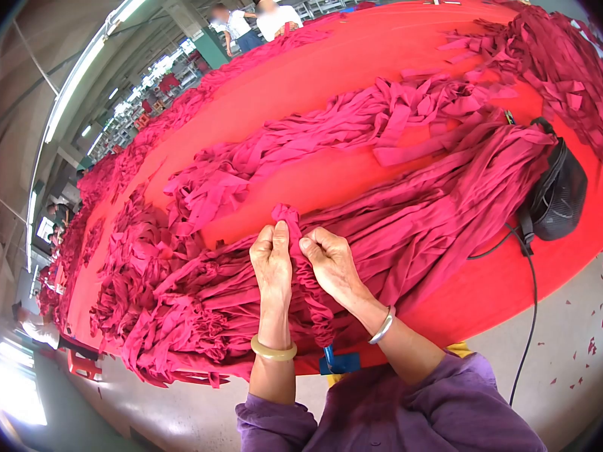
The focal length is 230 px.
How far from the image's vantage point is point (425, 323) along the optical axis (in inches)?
12.43

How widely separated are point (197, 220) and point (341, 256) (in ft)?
1.64

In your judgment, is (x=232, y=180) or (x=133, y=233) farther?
(x=133, y=233)

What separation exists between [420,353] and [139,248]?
82.2 cm

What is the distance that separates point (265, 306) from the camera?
289mm

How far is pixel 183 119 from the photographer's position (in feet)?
4.53

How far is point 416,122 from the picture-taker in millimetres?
492

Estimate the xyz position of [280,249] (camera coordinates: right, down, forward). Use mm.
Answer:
(-27, 29, 295)

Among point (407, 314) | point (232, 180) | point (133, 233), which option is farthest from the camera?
point (133, 233)

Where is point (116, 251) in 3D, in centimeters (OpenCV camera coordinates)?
(-88.9, 12.2, 85.0)

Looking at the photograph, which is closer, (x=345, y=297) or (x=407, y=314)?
(x=345, y=297)

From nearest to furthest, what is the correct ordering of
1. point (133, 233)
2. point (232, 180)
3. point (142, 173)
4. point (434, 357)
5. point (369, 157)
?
point (434, 357), point (369, 157), point (232, 180), point (133, 233), point (142, 173)

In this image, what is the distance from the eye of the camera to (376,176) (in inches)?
19.66

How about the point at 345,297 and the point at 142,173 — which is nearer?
the point at 345,297

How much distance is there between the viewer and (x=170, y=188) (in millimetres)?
801

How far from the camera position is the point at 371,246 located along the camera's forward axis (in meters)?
0.37

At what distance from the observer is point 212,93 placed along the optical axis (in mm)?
1450

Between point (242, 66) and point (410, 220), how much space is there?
1682 millimetres

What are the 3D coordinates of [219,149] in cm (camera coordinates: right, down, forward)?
(-30.0, -27.9, 78.1)

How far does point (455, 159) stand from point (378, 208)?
0.19 metres

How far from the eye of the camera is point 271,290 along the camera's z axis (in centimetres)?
28.6

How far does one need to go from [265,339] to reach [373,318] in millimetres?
144

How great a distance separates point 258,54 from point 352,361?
5.984 ft
